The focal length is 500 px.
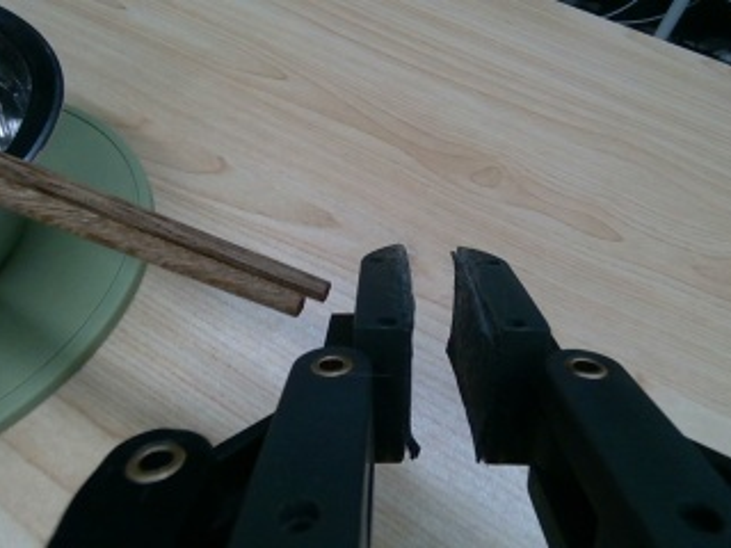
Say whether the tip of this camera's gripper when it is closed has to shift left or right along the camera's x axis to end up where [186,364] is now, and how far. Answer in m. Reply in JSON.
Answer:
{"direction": "left", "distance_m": 0.068}

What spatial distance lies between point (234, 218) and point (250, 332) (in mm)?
48

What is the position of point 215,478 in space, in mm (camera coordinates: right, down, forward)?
(-18, 24, 60)

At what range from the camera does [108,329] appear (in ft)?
0.508

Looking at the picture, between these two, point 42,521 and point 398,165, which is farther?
point 398,165

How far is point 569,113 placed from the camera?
0.240m

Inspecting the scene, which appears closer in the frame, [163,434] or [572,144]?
[163,434]

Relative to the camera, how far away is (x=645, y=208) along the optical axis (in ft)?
0.673

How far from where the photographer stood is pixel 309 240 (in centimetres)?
18.2

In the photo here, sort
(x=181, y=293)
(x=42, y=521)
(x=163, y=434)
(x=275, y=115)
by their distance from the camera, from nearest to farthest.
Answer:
1. (x=163, y=434)
2. (x=42, y=521)
3. (x=181, y=293)
4. (x=275, y=115)

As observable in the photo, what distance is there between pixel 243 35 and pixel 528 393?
0.799 feet

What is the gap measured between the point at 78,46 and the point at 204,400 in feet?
0.628

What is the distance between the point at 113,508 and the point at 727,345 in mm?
193

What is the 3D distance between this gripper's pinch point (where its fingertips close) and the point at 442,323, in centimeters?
5.6

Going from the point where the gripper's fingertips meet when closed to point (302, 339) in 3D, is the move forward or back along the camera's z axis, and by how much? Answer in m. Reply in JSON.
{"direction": "forward", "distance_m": 0.047}

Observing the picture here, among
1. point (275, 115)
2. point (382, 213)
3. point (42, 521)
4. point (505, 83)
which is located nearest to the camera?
point (42, 521)

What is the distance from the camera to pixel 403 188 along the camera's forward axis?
20.1 cm

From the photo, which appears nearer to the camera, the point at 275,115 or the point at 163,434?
the point at 163,434

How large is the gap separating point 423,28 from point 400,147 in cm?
10.2

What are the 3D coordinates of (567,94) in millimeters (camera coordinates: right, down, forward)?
(104, -92, 249)

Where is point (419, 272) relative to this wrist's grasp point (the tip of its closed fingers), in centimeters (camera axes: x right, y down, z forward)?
(0.5, -0.7, 6.6)

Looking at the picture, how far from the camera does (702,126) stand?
0.797 ft

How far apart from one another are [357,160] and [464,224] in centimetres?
5.3

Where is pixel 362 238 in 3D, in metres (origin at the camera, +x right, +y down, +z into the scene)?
(-0.001, -0.013, 0.185)

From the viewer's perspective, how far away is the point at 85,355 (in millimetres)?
149

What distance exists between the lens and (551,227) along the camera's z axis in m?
0.195

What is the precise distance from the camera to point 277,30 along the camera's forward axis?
26.1 centimetres
